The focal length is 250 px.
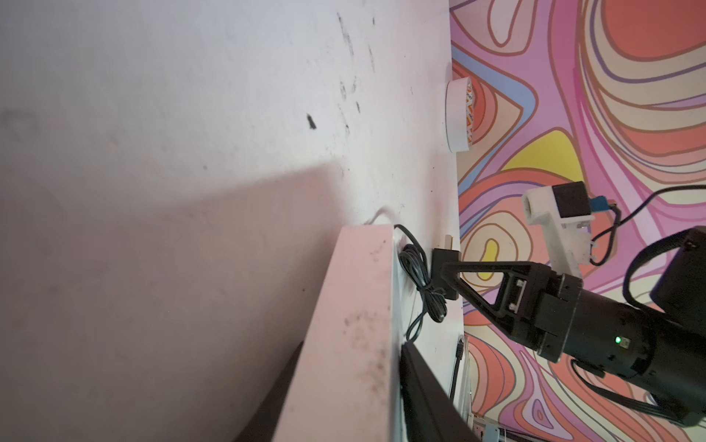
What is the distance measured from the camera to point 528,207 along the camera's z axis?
9.79 inches

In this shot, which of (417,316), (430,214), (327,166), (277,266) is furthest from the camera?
(430,214)

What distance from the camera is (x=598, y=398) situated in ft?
1.662

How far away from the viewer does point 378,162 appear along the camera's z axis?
15.0cm

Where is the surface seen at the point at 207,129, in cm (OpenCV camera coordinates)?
(-3.7, -2.1, 6.2)

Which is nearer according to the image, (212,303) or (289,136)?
(212,303)

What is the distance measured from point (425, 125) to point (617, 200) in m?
0.359

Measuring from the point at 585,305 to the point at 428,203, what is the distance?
0.492 ft

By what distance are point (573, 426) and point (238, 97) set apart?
867 mm

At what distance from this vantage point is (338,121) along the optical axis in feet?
0.369

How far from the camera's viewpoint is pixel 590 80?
339 mm

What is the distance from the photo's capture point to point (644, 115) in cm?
32.7

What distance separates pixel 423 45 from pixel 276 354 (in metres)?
0.255

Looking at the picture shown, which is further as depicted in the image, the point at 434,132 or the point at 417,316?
the point at 434,132

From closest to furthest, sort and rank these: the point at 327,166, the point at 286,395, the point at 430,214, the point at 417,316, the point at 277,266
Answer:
the point at 286,395 → the point at 277,266 → the point at 327,166 → the point at 417,316 → the point at 430,214

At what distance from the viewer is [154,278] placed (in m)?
0.054

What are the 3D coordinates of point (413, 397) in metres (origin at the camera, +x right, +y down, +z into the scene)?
(0.016, 0.048, 0.070)

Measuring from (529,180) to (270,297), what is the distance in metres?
0.474

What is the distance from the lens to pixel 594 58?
1.084 feet

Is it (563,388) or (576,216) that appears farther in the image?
(563,388)

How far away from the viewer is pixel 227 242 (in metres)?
0.068

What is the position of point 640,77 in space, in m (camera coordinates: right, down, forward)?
(0.367, -0.168, 0.317)
